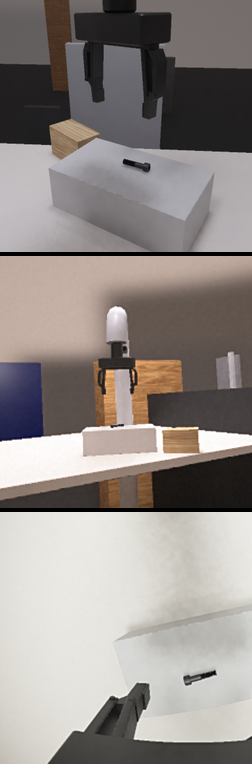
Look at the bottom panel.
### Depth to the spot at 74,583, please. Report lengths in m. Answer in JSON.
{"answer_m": 0.42}

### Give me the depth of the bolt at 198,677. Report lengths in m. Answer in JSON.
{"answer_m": 0.28}

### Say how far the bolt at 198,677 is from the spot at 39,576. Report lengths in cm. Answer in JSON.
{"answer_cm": 41}

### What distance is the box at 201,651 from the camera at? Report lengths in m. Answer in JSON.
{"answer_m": 0.28}

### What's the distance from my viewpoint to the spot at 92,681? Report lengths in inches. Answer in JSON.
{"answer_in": 18}

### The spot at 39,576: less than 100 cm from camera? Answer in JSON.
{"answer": true}

